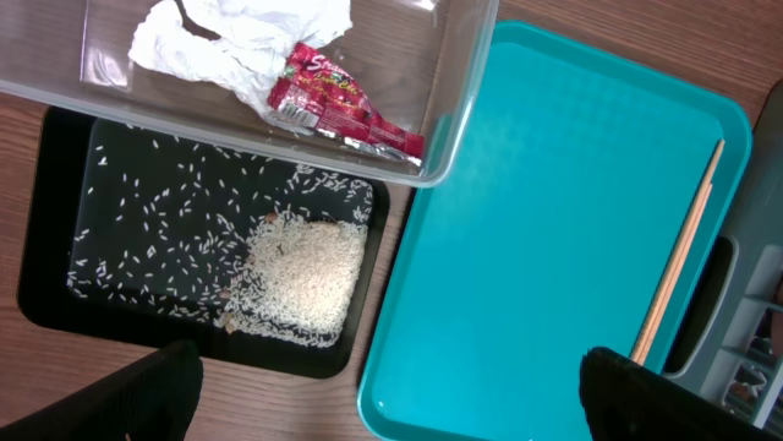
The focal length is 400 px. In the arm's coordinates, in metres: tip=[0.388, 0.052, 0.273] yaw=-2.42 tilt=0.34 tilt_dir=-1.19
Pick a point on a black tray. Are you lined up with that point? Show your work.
Black tray: at (99, 317)
Where the gripper would land: (356, 217)
Error right in the image ≈ -0.230 m
Error up in the image ≈ -0.090 m
Image right, in the arm's axes = (cos(yaw), sin(yaw)) = (cos(-2.42), sin(-2.42)) = (-0.751, -0.661)
Image up, in the arm's axes = (-sin(yaw), cos(yaw)) = (0.661, -0.751)
Move = error right * image right + error up * image up = -0.230 * (-0.751, -0.661) + (-0.090) * (0.661, -0.751) = (0.113, 0.220) m
Target = tip + move = (0.388, 0.052) + (0.113, 0.220) = (0.501, 0.272) m
Distance to move = sqrt(0.113^2 + 0.220^2) = 0.247 m
Lined up (within 0.02 m)? 0.247 >= 0.02, so no
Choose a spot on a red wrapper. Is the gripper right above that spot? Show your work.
Red wrapper: at (319, 98)
Where the gripper would land: (356, 217)
Error right in the image ≈ -0.031 m
Error up in the image ≈ 0.101 m
Image right, in the arm's axes = (cos(yaw), sin(yaw)) = (cos(-2.42), sin(-2.42)) = (-0.751, -0.661)
Image up, in the arm's axes = (-sin(yaw), cos(yaw)) = (0.661, -0.751)
Move = error right * image right + error up * image up = -0.031 * (-0.751, -0.661) + 0.101 * (0.661, -0.751) = (0.090, -0.055) m
Target = tip + move = (0.388, 0.052) + (0.090, -0.055) = (0.478, -0.003) m
Distance to move = sqrt(0.090^2 + (-0.055)^2) = 0.105 m
Lined up (within 0.02 m)? 0.105 >= 0.02, so no
